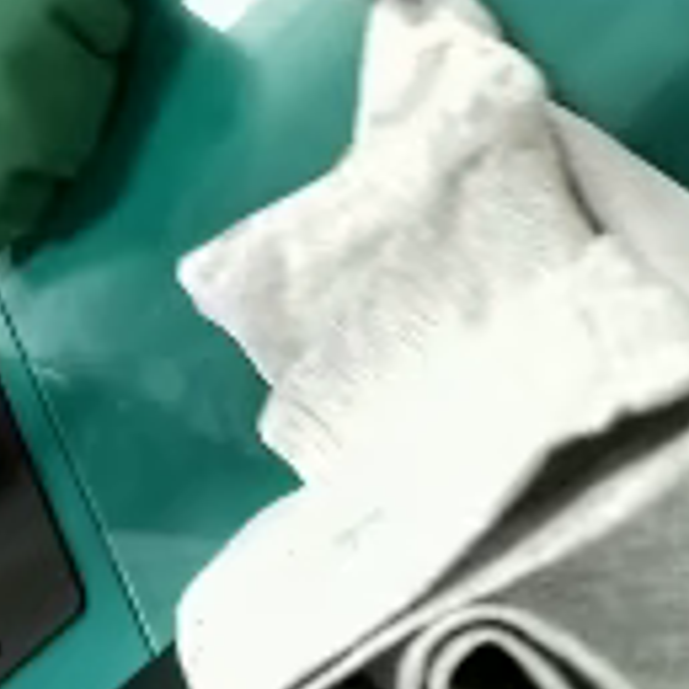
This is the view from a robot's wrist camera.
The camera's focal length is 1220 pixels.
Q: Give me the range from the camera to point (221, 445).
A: 48.5 centimetres
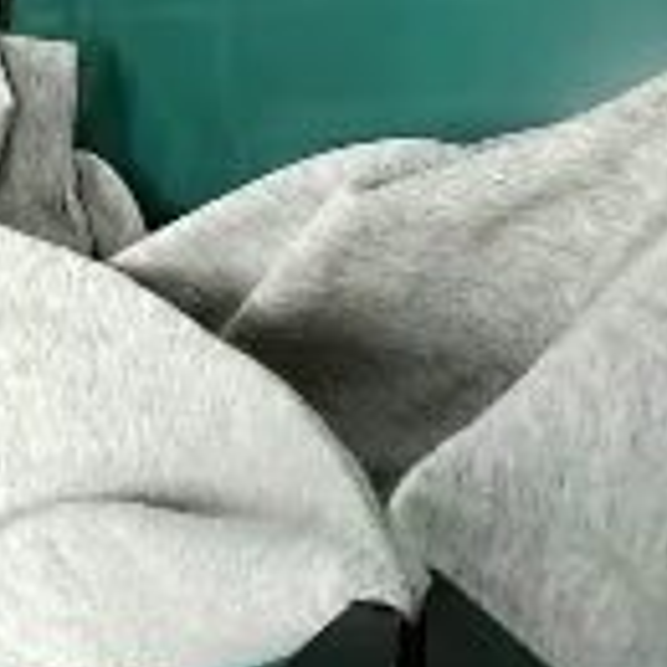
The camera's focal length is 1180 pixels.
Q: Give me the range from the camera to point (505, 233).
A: 26.2 centimetres
